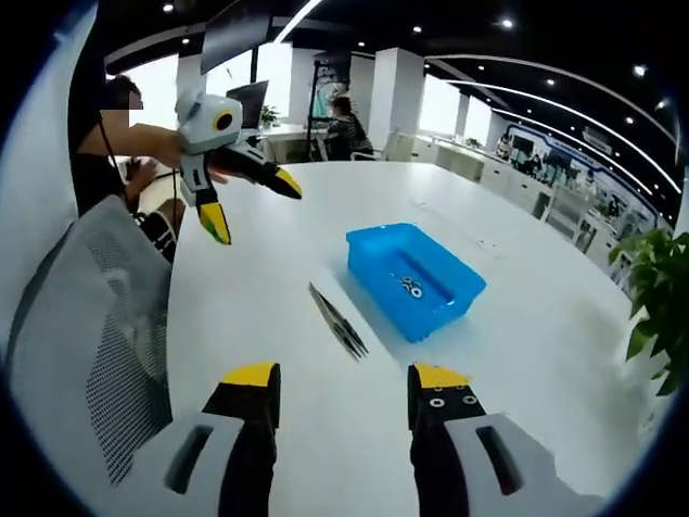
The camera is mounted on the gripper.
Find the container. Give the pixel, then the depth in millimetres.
[412, 278], 326 mm

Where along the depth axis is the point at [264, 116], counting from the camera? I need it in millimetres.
2599 mm

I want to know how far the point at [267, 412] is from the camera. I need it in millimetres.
68 mm

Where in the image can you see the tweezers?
[336, 319]

